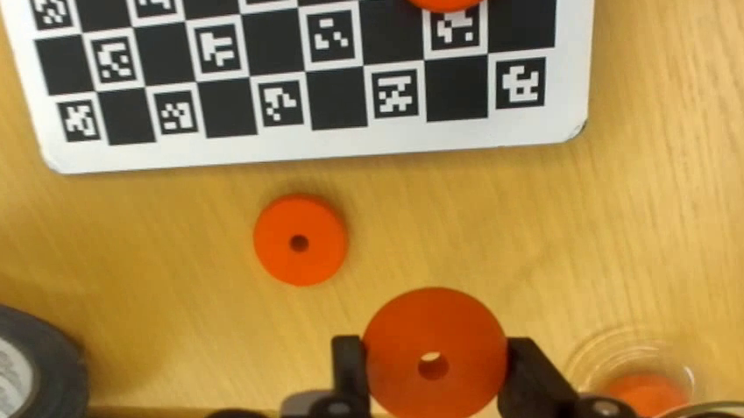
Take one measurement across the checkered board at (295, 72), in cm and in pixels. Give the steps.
True size: about 20.2 cm
Opposite edges: (19, 72), (589, 72)
Size in pixels = 589 - 19 = 570 px
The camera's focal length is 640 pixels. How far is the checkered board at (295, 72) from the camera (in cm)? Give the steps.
Depth = focal length * true size / size in pixels = 640 * 20.2 / 570 = 22.7 cm
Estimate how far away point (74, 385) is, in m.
0.261
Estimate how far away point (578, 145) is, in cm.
23.0
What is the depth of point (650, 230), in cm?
23.9
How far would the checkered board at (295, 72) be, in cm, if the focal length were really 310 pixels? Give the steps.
Depth = focal length * true size / size in pixels = 310 * 20.2 / 570 = 11.0 cm
